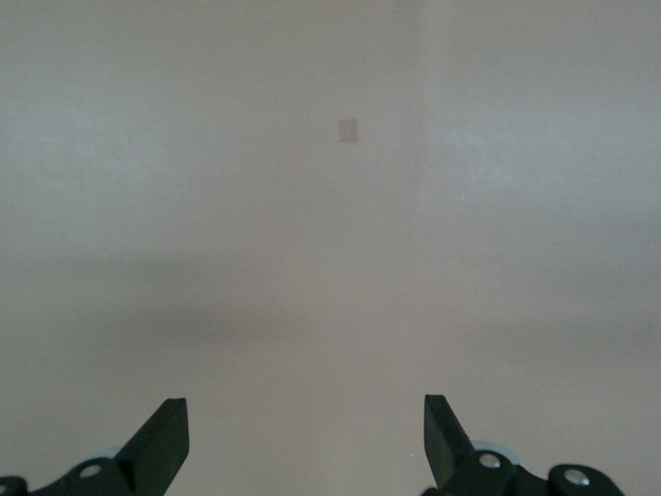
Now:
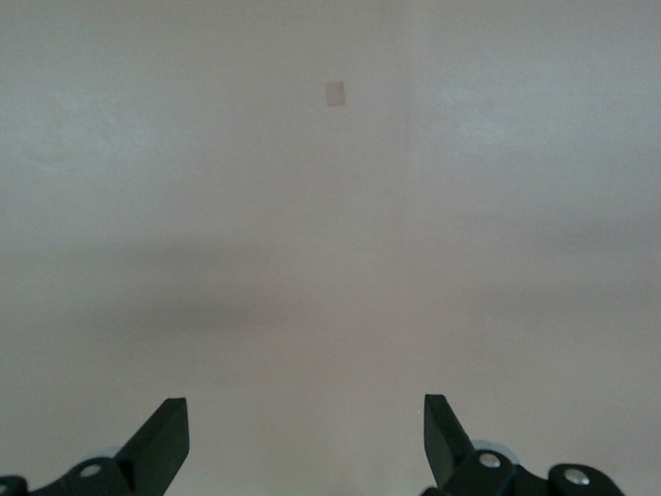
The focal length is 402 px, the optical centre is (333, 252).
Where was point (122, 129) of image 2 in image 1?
[134, 151]
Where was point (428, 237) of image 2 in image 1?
[431, 276]
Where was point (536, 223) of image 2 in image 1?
[539, 270]
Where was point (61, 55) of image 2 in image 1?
[81, 76]
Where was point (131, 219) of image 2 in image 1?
[134, 240]
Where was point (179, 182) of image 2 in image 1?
[186, 206]
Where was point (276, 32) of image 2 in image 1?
[294, 68]
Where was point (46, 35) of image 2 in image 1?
[70, 57]
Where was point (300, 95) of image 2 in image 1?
[313, 130]
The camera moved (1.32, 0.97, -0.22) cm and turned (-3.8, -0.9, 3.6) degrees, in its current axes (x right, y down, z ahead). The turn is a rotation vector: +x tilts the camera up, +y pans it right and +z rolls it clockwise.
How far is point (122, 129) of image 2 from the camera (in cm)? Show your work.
Match in image 1: (134, 151)
Lens distortion: small
Corrected for the turn = (134, 151) rotated by (3.8, 0.9, -3.6) degrees = (131, 136)
Parallax in x = 131 - 122 = 9 px, too small to triangulate
Estimated depth ≈ 52.1 cm
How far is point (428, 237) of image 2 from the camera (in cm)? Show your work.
Match in image 1: (431, 276)
Lens distortion: small
Corrected for the turn = (431, 276) rotated by (3.8, 0.9, -3.6) degrees = (438, 243)
Parallax in x = 438 - 428 = 10 px
Pixels from centre = 438 - 333 = 105 px
Depth = (focal length · move right - pixels from centre · move ahead) / parallax = (402 · 1.32 - 105 · (-0.22)) / 10 = (530.64 - (-23.1)) / 10 = 553.74 / 10 = 55.4 cm
